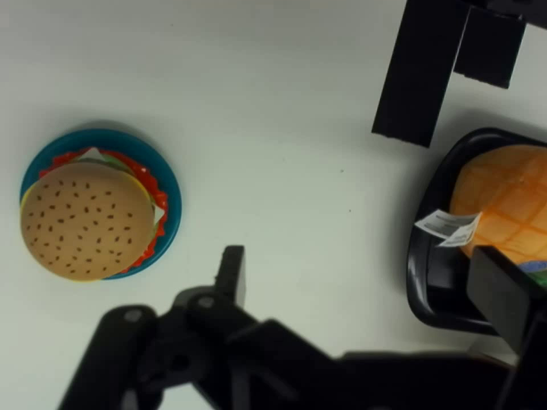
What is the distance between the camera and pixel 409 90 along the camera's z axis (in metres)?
0.31

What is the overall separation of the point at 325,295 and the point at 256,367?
25.1 centimetres

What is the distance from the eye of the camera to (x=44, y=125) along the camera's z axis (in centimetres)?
26.8

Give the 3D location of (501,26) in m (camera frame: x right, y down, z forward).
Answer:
(0.174, -0.136, 0.319)

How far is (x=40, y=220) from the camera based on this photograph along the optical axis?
216 millimetres

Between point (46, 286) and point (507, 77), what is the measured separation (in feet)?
1.23

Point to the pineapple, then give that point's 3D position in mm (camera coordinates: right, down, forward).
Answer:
(527, 200), at (148, -3, 243)

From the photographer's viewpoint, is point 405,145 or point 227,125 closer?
point 227,125

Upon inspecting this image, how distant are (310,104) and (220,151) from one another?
0.07m

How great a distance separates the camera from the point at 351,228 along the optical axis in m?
0.33

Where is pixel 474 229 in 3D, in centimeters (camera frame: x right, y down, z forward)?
(12.2, 1.5, 25.4)

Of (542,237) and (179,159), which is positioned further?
(179,159)

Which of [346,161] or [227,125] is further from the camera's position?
[346,161]

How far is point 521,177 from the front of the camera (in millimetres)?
250

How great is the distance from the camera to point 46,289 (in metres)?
0.29

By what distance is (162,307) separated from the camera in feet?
1.01

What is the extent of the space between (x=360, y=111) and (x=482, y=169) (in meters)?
0.09

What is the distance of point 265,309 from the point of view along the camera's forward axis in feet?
1.06
